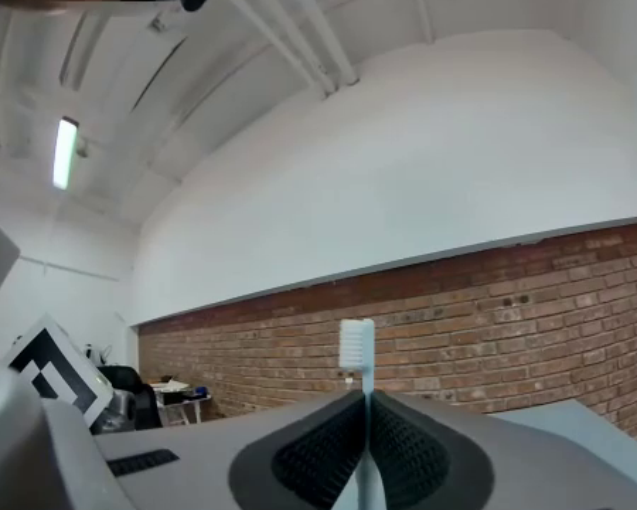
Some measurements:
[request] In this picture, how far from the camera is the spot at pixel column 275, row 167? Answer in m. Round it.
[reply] 1.50 m
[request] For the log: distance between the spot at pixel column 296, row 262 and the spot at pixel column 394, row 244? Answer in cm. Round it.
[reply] 51 cm
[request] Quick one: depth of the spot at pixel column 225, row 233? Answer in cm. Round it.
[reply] 160 cm
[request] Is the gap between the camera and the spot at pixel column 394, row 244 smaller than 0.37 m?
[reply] no
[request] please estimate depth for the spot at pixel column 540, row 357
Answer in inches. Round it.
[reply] 19 in
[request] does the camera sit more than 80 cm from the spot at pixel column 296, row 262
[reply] yes
